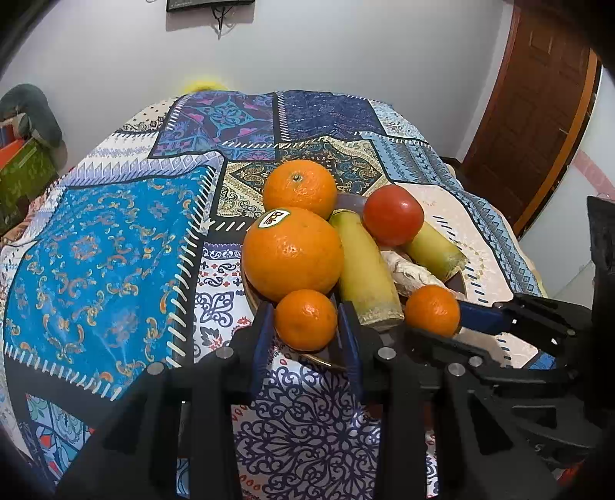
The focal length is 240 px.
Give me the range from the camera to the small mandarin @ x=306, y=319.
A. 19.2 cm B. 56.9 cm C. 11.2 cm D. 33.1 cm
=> C
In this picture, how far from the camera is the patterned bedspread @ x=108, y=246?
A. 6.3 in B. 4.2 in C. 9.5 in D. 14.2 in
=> A
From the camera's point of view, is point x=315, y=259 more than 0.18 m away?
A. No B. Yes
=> A
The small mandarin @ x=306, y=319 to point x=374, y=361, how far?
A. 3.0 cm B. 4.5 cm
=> B
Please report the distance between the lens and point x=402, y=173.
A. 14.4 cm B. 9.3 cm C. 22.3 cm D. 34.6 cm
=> D
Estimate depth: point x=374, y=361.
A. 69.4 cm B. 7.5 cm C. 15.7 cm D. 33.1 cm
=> B
